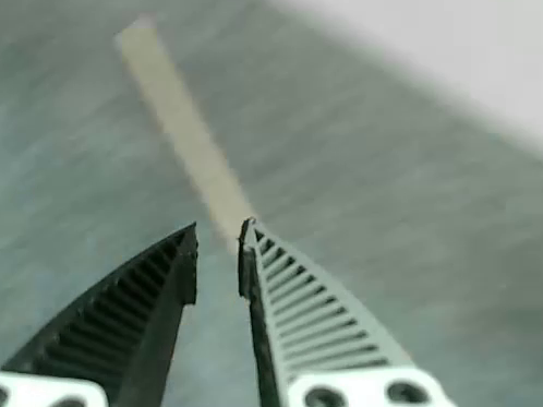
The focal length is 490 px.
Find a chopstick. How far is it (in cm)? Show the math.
Position in the image: (182, 124)
Opposite edges: (170, 144), (206, 125)
Size in pixels = √((206 − 170)² + (144 − 125)²) = 41 px
Actual size ≈ 1.9 cm
Depth = focal length × actual size ÷ size in pixels = 490 × 1.9 ÷ 41 = 22.7 cm
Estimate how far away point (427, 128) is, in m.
0.236
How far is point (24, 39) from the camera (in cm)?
22.8
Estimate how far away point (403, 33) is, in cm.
23.4
